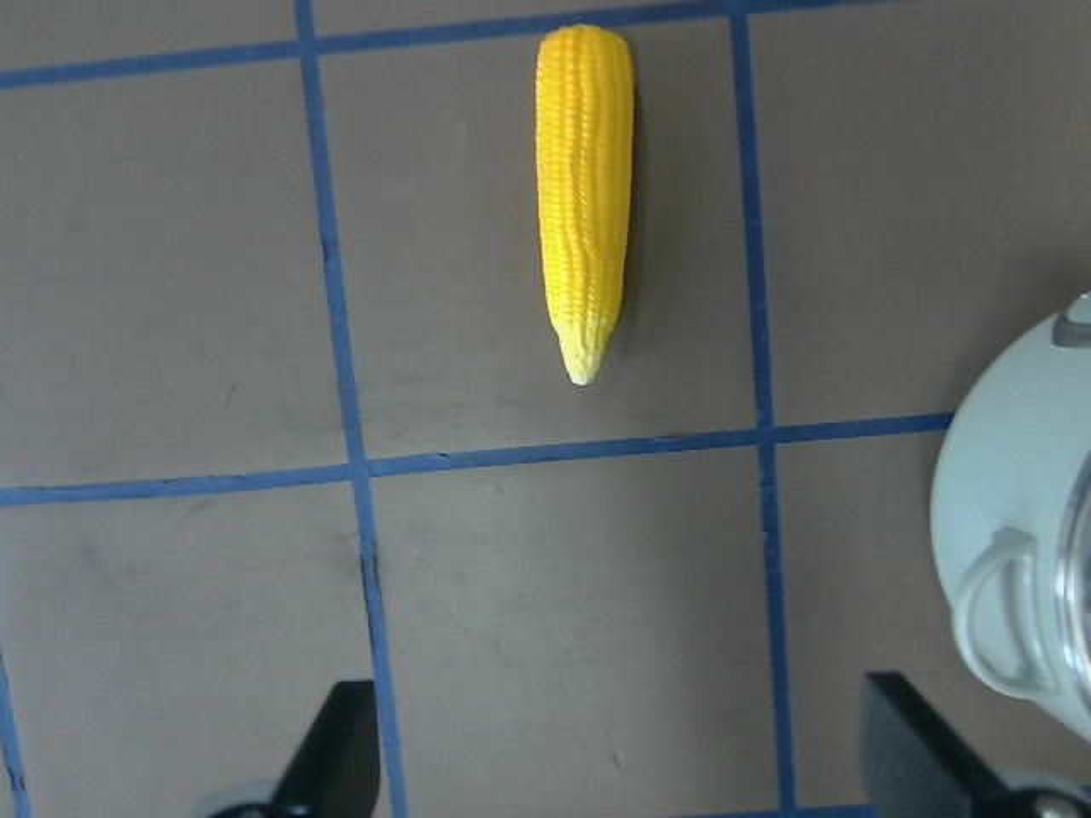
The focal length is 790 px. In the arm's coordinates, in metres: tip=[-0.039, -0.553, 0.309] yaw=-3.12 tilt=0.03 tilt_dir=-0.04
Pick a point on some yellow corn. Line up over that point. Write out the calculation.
Yellow corn: pixel (585, 63)
Spot straight below the gripper: (587, 455)
Gap right in the picture ~ 0.000 m
Gap up in the picture ~ 0.206 m
Picture right, in the arm's axes = (cos(yaw), sin(yaw)) = (cos(-3.12), sin(-3.12)) = (-1.000, -0.022)
Picture up, in the arm's axes = (-sin(yaw), cos(yaw)) = (0.022, -1.000)
Move = gap right * picture right + gap up * picture up = 0.000 * (-1.000, -0.022) + 0.206 * (0.022, -1.000) = (0.005, -0.206) m
Goal = tip + move = (-0.039, -0.553) + (0.005, -0.206) = (-0.034, -0.759) m
Distance to move = sqrt(0.005**2 + (-0.206)**2) = 0.206 m
Lined up to begin with (within 0.02 m)? 0.206 >= 0.02, so no
